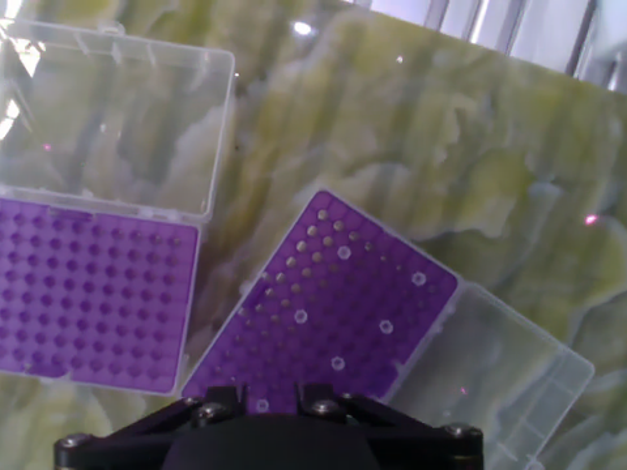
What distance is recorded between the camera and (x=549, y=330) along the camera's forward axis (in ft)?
1.08

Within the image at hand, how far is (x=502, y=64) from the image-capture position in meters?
0.32

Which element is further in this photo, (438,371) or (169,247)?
(438,371)

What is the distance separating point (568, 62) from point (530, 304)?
13.2 centimetres

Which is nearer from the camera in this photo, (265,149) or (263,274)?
(263,274)

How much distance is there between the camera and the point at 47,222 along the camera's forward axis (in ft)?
0.87

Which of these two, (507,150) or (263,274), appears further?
(507,150)

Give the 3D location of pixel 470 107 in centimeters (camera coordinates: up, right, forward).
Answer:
(6.8, 8.4, 32.2)

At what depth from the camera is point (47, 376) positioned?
0.874ft

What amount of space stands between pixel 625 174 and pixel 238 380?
0.762ft

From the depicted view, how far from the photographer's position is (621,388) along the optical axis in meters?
0.33

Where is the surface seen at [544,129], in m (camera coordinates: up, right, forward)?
(0.056, 0.123, 0.325)

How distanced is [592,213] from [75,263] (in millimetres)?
268

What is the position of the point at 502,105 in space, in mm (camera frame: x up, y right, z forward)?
(70, 101, 323)

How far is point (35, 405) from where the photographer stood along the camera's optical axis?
1.020 feet

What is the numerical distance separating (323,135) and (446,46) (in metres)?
0.08

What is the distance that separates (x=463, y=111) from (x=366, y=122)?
52 mm

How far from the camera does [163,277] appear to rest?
27.0 centimetres

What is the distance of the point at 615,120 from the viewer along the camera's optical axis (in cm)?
32.8

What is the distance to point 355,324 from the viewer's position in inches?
10.87
